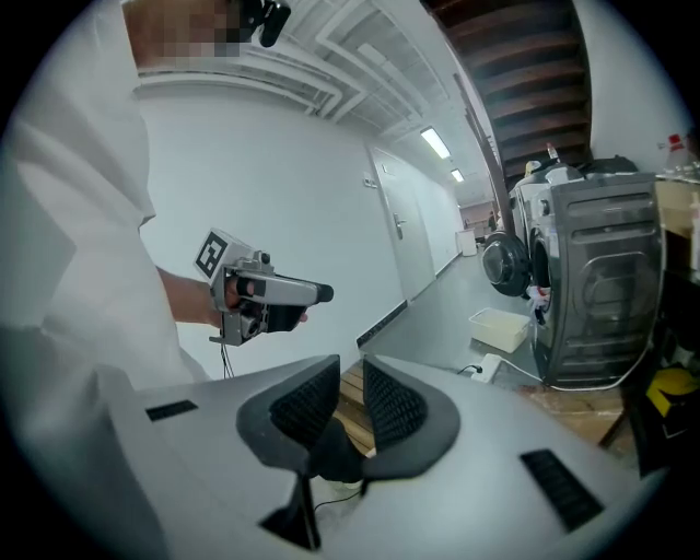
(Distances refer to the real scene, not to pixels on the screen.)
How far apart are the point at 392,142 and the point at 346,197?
1.73 meters

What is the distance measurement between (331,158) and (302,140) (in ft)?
1.07

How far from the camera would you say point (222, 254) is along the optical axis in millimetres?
167

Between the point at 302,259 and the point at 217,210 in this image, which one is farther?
the point at 302,259

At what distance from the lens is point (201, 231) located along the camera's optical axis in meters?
0.71

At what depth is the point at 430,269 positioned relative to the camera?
2549 mm

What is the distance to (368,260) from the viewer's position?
1.56m

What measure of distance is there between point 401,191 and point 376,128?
1.09 m

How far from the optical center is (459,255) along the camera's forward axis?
13.386 ft

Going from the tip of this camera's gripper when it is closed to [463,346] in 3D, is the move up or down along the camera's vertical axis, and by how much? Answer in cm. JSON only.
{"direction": "down", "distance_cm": 41.6}

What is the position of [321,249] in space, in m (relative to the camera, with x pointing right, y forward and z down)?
(-0.229, 1.228, -0.224)

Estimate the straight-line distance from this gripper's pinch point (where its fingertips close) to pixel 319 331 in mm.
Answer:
1127

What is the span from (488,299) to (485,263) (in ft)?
2.02

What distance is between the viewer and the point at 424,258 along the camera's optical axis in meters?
2.44

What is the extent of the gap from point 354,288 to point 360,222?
0.65 m

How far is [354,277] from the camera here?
142.9 cm

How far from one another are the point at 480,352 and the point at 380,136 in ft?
9.46

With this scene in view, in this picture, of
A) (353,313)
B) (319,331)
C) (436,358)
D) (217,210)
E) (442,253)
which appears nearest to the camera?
(217,210)

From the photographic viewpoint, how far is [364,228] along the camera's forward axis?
157.3 cm

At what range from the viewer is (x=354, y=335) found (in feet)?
4.51

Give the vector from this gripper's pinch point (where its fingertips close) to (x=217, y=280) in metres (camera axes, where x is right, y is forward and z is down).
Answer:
(-0.155, 0.058, -0.051)

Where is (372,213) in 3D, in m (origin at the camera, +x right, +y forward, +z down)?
(0.232, 1.677, -0.703)

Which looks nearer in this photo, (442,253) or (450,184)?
(442,253)

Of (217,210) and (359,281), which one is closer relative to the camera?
(217,210)

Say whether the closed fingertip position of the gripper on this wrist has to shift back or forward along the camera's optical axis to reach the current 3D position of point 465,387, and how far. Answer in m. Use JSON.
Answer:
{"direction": "back", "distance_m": 0.047}

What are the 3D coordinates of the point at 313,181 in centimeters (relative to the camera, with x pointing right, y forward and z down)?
(-31.1, 121.8, -81.4)

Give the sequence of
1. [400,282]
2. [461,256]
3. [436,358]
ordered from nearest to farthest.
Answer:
[436,358], [400,282], [461,256]
